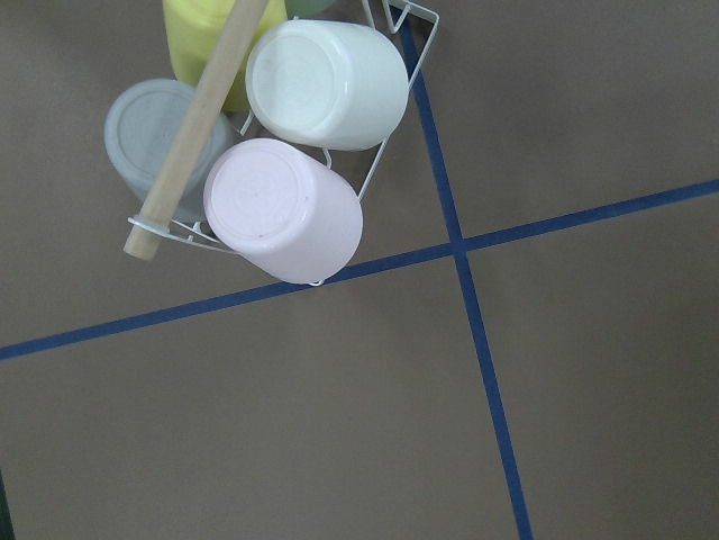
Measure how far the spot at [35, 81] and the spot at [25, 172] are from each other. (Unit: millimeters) Straight line: 75 millimeters.
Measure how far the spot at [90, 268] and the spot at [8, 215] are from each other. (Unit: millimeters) Straight line: 82 millimeters.
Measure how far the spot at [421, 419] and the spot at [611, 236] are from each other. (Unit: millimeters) Straight line: 201 millimeters.
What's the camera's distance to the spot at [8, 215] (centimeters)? That's 42.3 centimeters.
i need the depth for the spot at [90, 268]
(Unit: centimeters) About 41.9 centimeters from the camera.
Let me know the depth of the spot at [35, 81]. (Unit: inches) The depth is 16.7 inches.
